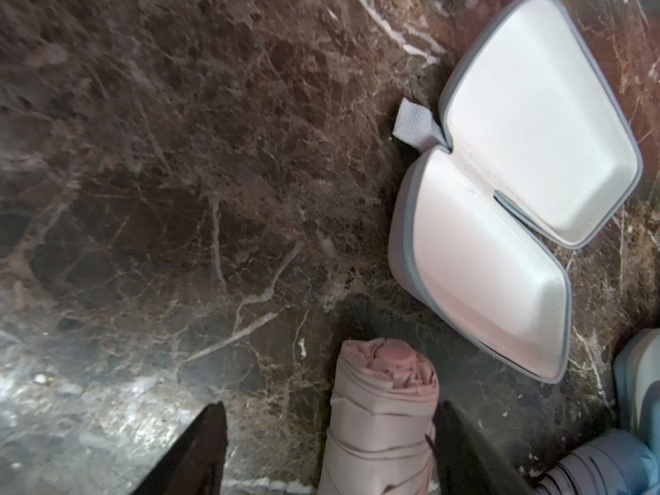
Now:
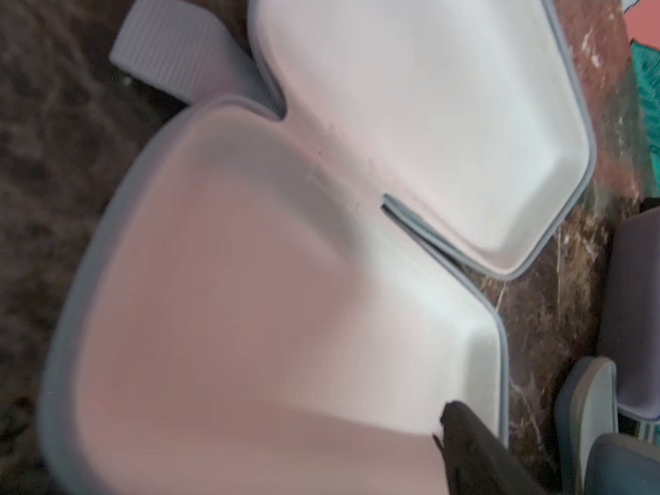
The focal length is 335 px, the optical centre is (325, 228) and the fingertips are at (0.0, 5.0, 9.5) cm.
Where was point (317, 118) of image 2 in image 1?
[465, 150]
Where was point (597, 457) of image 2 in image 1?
[649, 401]
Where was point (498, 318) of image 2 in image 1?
[566, 275]
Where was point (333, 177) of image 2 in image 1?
[470, 180]
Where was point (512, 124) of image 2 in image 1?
[579, 145]
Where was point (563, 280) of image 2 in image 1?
[626, 261]
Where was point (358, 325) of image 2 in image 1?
[478, 261]
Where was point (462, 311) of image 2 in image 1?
[539, 266]
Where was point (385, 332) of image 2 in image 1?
[491, 269]
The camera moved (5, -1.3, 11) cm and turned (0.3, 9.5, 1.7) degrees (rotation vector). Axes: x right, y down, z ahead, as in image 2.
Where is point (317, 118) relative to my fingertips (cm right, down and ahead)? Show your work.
Match in image 1: (465, 150)
Lens distortion: small
Without the rotation = (465, 150) rotated by (-0.3, -9.5, -1.7) degrees = (401, 153)
Shift in x = 401 - 317 = 84 px
Pixels from centre = 401 - 325 = 76 px
Depth = (focal length · move right - pixels from centre · move ahead) / shift = (335 · 5 - 76 · 11) / 84 = (1675 - 836) / 84 = 839 / 84 = 10.0 cm
Right of the camera ≈ -0.2 cm
Down from the camera ≈ -3.1 cm
From the fingertips = (right, down, depth) - fingertips = (-0.2, -3.1, 10.0) - (0.0, 5.0, 9.5) = (-0.2, -8.1, 0.5) cm
Between the fingers? no
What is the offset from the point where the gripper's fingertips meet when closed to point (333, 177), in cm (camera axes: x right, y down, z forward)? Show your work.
Match in image 1: (470, 180)
Lens distortion: small
Without the rotation = (470, 180) rotated by (-0.3, -9.5, -1.7) degrees = (407, 181)
Shift in x = 407 - 333 = 74 px
Pixels from centre = 407 - 325 = 82 px
Depth = (focal length · move right - pixels from centre · move ahead) / shift = (335 · 5 - 82 · 11) / 74 = (1675 - 902) / 74 = 773 / 74 = 10.4 cm
Right of the camera = (x - centre x) · depth / focal length = (333 - 325) · 10.4 / 335 = 0.2 cm
Down from the camera = (y - centre y) · depth / focal length = (177 - 228) · 10.4 / 335 = -1.6 cm
From the fingertips = (right, down, depth) - fingertips = (0.2, -1.6, 10.4) - (0.0, 5.0, 9.5) = (0.2, -6.6, 0.9) cm
Between the fingers? no
